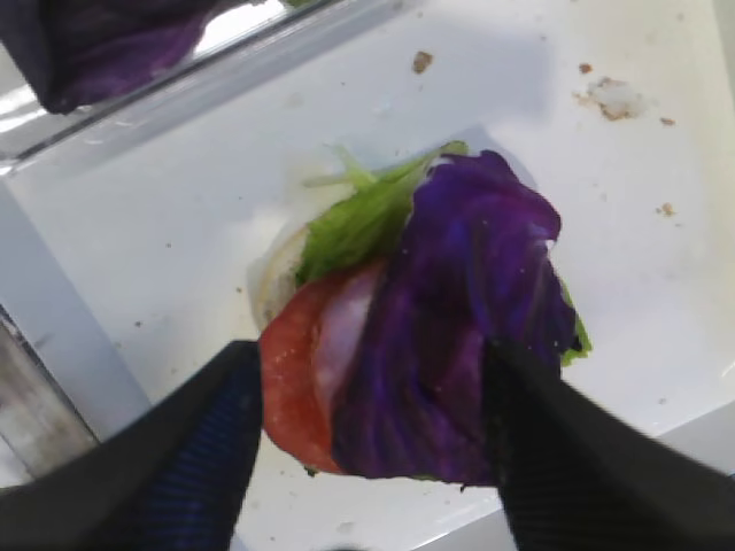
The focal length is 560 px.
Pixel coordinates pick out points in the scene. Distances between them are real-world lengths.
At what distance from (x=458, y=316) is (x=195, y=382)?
0.241ft

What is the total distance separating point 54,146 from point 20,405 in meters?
0.09

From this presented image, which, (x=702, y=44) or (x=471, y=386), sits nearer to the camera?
(x=471, y=386)

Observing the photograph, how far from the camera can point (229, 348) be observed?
0.11 metres

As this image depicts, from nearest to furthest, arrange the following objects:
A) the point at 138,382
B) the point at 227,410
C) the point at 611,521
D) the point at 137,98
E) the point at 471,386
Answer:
the point at 611,521 < the point at 227,410 < the point at 471,386 < the point at 137,98 < the point at 138,382

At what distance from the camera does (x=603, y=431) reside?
8.0cm

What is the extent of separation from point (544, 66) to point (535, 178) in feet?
0.12

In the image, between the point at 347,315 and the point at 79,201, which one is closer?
the point at 347,315

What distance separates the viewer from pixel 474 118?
18.8 cm

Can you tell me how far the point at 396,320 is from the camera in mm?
150

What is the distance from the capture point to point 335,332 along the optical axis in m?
0.15

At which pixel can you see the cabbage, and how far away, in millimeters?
[471, 299], 146 millimeters

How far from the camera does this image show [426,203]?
15.2cm

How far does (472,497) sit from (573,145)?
148mm

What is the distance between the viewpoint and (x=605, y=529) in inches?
2.51

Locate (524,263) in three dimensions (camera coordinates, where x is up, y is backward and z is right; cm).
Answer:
(-0.4, -15.5, 4.3)

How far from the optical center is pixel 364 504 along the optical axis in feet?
0.75

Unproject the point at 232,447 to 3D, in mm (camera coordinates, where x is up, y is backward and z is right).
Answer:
(-35, -99, -24)
